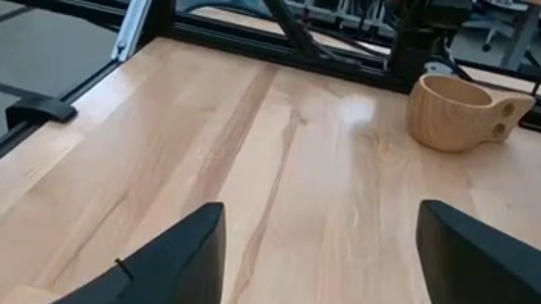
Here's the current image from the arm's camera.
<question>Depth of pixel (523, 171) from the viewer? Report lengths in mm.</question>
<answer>Measured from the camera, pixel (523, 171) is 558 millimeters away.</answer>
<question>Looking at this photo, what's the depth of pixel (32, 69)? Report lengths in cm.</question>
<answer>Looking through the camera, pixel (32, 69) is about 233.6 centimeters away.</answer>
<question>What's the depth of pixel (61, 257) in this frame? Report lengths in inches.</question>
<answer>The distance between the lens and pixel (61, 257) is 13.3 inches.</answer>
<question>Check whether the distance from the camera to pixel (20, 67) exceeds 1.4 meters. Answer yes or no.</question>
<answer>yes</answer>
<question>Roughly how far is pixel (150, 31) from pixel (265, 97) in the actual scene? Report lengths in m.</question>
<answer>The vector from pixel (150, 31) to pixel (265, 97) has a length of 0.216 meters.</answer>
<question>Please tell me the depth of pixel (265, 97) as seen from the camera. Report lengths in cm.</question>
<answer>Looking through the camera, pixel (265, 97) is about 60.2 centimeters away.</answer>
